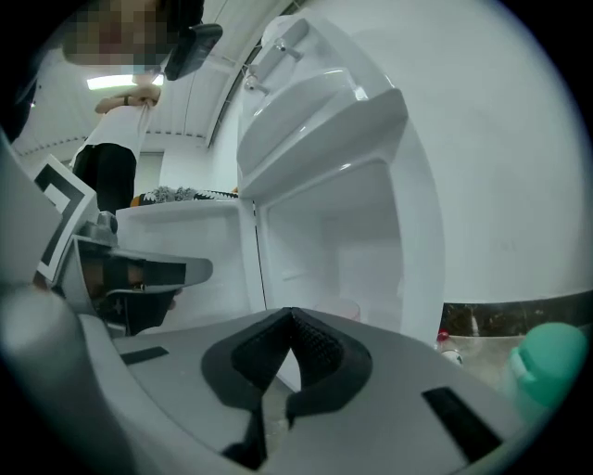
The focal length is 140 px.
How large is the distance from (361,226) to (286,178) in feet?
0.62

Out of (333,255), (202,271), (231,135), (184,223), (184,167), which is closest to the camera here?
(202,271)

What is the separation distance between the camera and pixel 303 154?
153 millimetres

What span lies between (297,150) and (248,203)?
171 millimetres

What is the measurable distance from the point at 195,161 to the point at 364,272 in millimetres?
3534

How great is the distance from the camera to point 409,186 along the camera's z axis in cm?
9.8

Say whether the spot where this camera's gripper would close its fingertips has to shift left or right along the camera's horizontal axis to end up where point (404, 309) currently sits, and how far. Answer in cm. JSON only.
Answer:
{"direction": "right", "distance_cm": 11.1}

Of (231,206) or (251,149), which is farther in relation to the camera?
(231,206)

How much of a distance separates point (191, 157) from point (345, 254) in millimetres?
3560

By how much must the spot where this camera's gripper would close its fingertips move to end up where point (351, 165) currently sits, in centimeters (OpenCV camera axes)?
(6.9, -13.2, 3.1)

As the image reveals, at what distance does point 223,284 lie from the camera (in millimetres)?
275

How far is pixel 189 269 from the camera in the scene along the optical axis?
0.12 m

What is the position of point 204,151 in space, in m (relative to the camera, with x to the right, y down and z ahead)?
(-2.012, -1.916, 2.497)

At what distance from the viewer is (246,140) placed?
0.17 meters

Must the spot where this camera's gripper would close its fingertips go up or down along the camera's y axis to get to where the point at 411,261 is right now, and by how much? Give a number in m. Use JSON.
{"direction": "up", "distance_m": 0.033}

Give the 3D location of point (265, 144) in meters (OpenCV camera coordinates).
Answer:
(-0.039, -0.123, 0.162)

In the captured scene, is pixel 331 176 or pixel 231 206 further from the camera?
pixel 231 206

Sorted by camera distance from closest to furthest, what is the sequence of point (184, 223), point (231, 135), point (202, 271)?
point (202, 271)
point (184, 223)
point (231, 135)

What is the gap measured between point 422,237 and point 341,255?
242 mm

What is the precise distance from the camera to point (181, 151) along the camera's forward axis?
2.22 meters

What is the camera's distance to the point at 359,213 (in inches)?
11.32

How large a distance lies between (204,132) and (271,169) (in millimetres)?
3663

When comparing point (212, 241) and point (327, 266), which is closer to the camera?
point (212, 241)

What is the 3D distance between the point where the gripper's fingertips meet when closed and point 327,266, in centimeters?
27.3

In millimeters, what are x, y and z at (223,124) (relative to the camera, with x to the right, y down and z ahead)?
(-1213, -1928, 1846)

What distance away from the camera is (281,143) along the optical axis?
5.99 inches

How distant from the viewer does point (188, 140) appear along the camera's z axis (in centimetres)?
229.4
